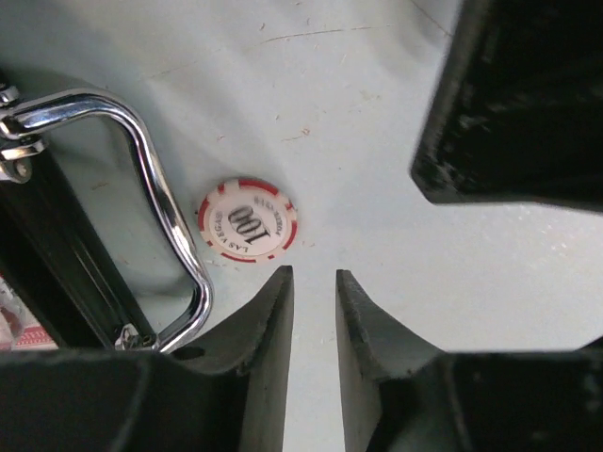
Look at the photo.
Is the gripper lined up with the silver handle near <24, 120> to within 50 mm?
no
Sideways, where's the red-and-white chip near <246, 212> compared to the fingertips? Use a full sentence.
For the fingers to line up with the red-and-white chip near <246, 212>, the hand should shift 27 mm to the left.
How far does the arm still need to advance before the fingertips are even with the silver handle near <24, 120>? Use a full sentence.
Measured along the approach axis, the fingertips are short of the silver handle near <24, 120> by 15 mm.
